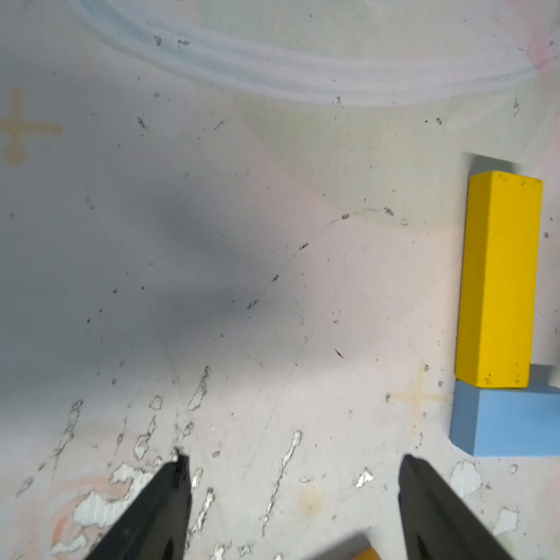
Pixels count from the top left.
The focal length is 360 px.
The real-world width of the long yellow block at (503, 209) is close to 32 millimeters.
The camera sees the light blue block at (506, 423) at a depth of 160 millimeters.
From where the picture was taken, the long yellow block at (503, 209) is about 159 millimeters away.
